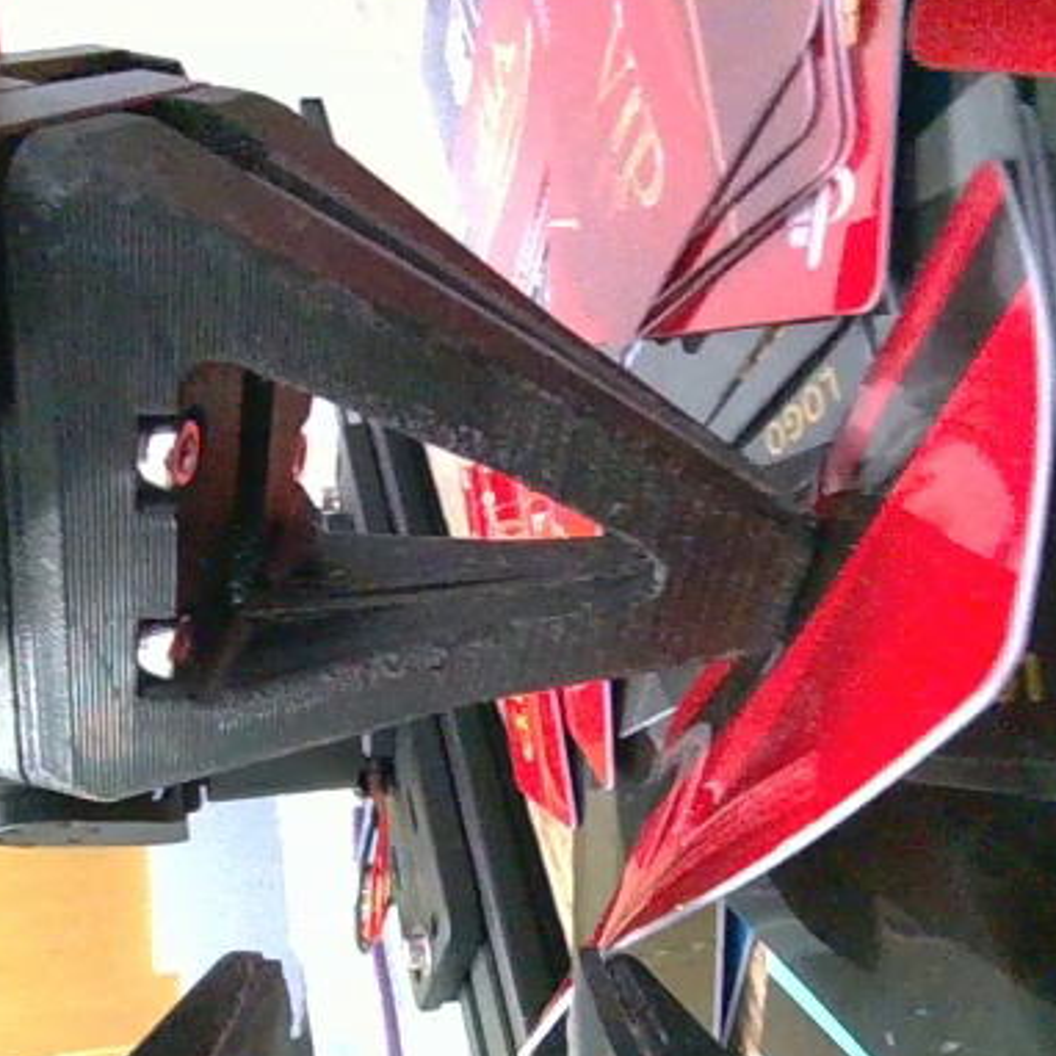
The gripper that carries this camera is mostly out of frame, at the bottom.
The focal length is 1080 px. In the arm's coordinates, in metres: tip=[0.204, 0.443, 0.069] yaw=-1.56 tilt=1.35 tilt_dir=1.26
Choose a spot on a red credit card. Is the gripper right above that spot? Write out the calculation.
Red credit card: at (819, 266)
Going straight down, the gripper lands at: (901, 962)
Gap right in the picture ≈ -0.009 m
Gap up in the picture ≈ 0.068 m
Picture right, in the arm's axes = (cos(yaw), sin(yaw)) = (cos(-1.56), sin(-1.56)) = (0.011, -1.000)
Picture up, in the arm's axes = (-sin(yaw), cos(yaw)) = (1.000, 0.011)
Move = gap right × picture right + gap up × picture up = -0.009 × (0.011, -1.000) + 0.068 × (1.000, 0.011) = (0.068, 0.010) m
New position = tip + move = (0.204, 0.443) + (0.068, 0.010) = (0.272, 0.453) m
Length of the move = √(0.068² + 0.010²) = 0.069 m
Lined up (within 0.02 m)? 0.069 ≥ 0.02, so no
